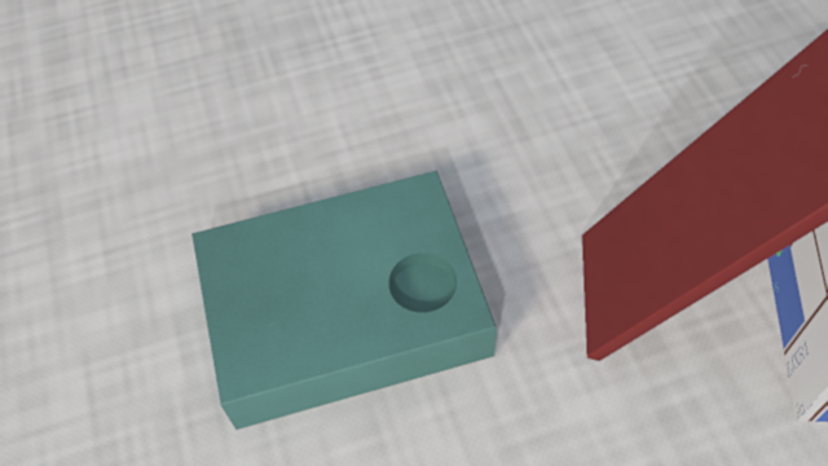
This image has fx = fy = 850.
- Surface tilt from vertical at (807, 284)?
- 0 degrees
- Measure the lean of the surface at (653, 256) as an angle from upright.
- 26 degrees
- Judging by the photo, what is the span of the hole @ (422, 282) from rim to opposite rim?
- 2 centimeters
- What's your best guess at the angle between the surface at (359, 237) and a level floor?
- 0 degrees
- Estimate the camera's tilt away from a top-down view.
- 33 degrees
